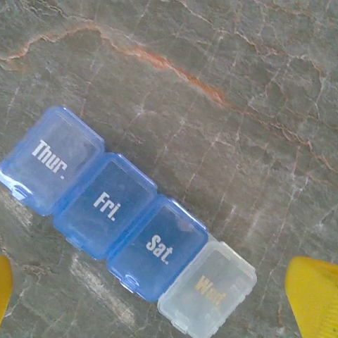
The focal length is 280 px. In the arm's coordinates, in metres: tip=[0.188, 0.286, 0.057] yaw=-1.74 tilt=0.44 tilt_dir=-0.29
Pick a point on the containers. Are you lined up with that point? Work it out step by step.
Containers: pixel (125, 218)
Spot straight below the gripper: (146, 248)
Offset right in the picture ≈ -0.009 m
Offset up in the picture ≈ 0.014 m
Picture right, in the arm's axes = (cos(yaw), sin(yaw)) = (cos(-1.74), sin(-1.74)) = (-0.168, -0.986)
Picture up, in the arm's axes = (-sin(yaw), cos(yaw)) = (0.986, -0.168)
Move = offset right × picture right + offset up × picture up = -0.009 × (-0.168, -0.986) + 0.014 × (0.986, -0.168) = (0.015, 0.007) m
Goal = tip + move = (0.188, 0.286) + (0.015, 0.007) = (0.203, 0.293) m
Distance to move = √(0.015² + 0.007²) = 0.017 m
Lined up (within 0.02 m)? 0.017 < 0.02, so yes
